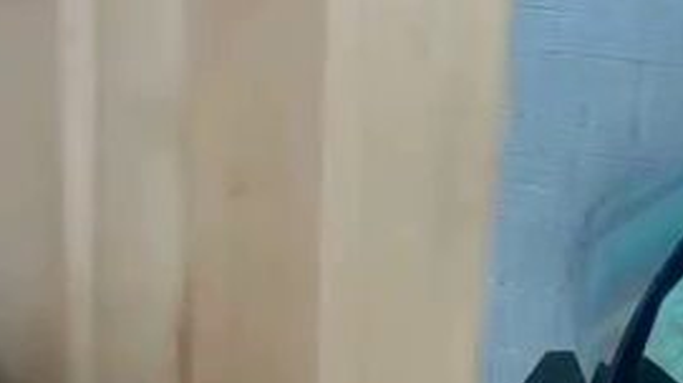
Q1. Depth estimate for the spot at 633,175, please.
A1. The camera is 0.247 meters from the spot at 633,175.

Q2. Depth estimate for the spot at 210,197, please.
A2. The camera is 0.296 meters from the spot at 210,197.

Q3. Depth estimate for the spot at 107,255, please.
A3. The camera is 0.311 meters from the spot at 107,255.

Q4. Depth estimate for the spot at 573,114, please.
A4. The camera is 0.252 meters from the spot at 573,114.

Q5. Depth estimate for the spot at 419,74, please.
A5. The camera is 0.268 meters from the spot at 419,74.

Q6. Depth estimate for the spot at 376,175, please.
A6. The camera is 0.276 meters from the spot at 376,175.

